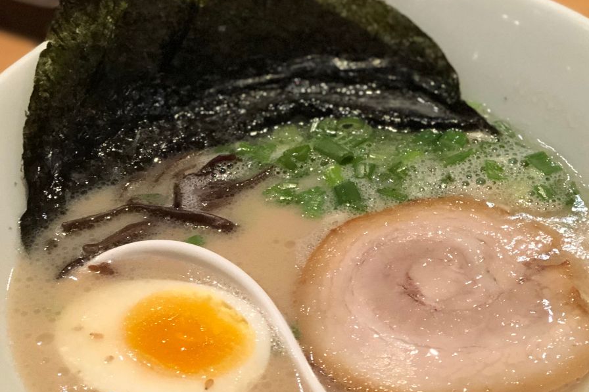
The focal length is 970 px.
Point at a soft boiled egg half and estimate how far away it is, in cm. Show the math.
Position in the image: (165, 343)
Edges: (56, 334), (269, 351)
Size in pixels = √((269 - 56)² + (351 - 334)²) = 214 px
Physical size ≈ 5.3 cm
Depth = focal length × physical size / size in pixels = 970 × 5.3 / 214 = 24.0 cm
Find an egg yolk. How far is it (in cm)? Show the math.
Position in the image: (188, 333)
Edges: (124, 323), (252, 343)
Size in pixels = √((252 - 124)² + (343 - 323)²) = 130 px
Physical size ≈ 3.2 cm
Depth = focal length × physical size / size in pixels = 970 × 3.2 / 130 = 23.9 cm
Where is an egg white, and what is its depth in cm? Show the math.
Position in the image: (138, 374)
Edges: (56, 332), (262, 372)
Size in pixels = √((262 - 56)² + (372 - 332)²) = 210 px
Physical size ≈ 5.2 cm
Depth = focal length × physical size / size in pixels = 970 × 5.2 / 210 = 24.0 cm
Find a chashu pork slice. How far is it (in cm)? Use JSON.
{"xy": [448, 306], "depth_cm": 25.4}
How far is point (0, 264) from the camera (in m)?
0.255
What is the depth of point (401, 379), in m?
0.237
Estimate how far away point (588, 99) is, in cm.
28.6
